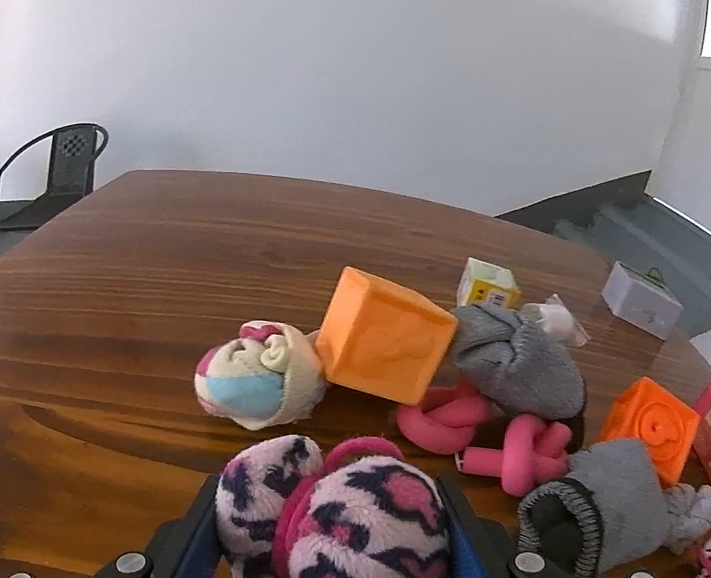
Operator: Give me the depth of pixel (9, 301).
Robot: 26.5 centimetres
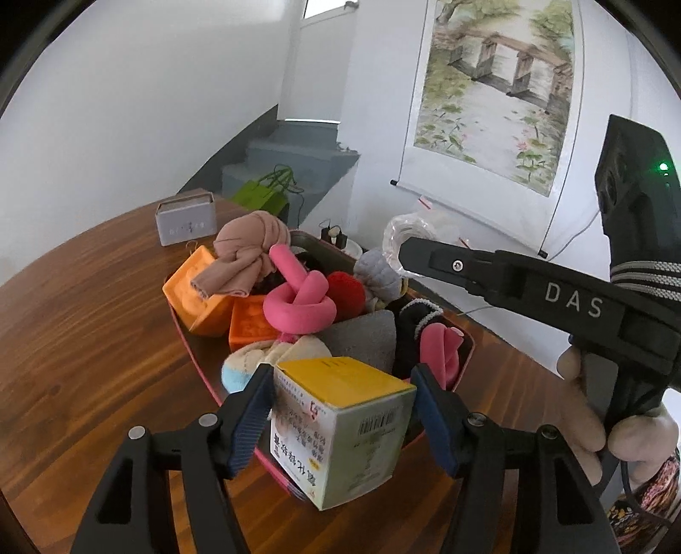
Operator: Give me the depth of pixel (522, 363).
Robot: 25.7 centimetres
